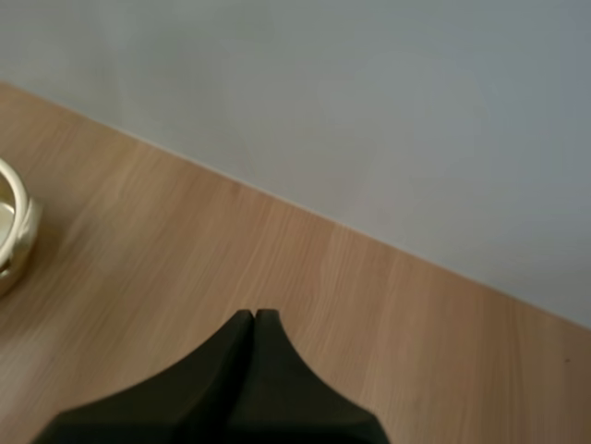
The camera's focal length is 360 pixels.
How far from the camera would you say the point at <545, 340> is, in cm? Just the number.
43.2
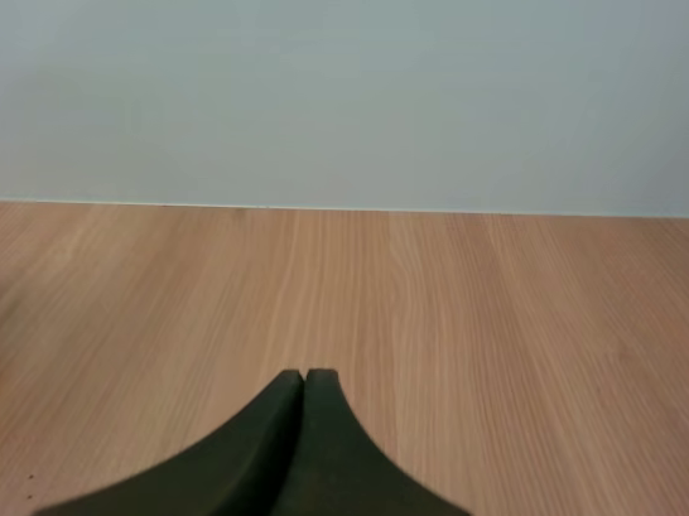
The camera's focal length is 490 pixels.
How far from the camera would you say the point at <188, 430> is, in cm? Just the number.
25.3
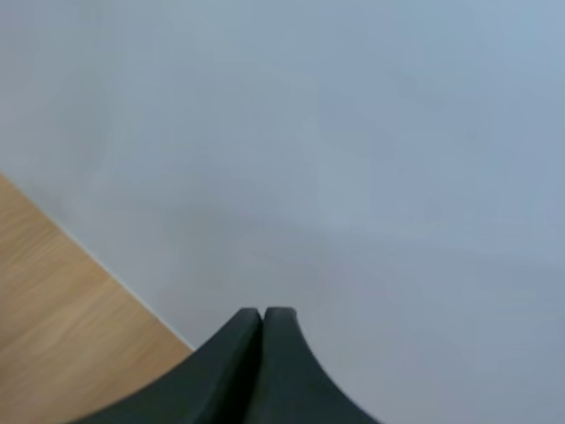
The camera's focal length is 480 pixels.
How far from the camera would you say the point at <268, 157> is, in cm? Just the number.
34.9
